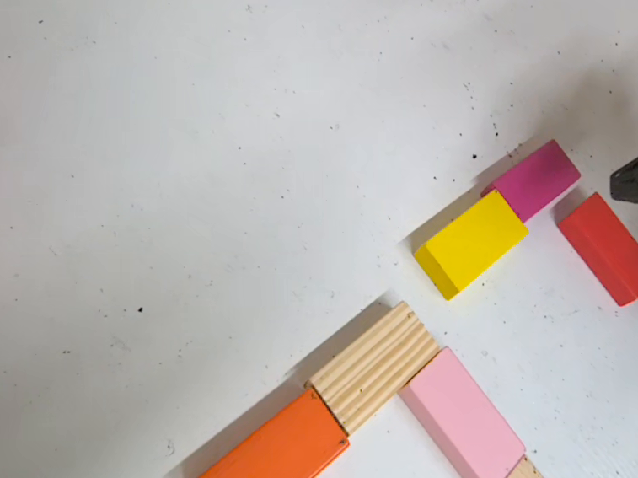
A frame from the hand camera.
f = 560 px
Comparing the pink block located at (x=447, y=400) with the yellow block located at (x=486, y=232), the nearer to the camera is the pink block.
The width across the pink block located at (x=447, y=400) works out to 3.2 centimetres.
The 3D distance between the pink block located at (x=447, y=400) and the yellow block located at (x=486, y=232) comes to 9.0 centimetres.
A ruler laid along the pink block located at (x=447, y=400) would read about 5.9 centimetres.
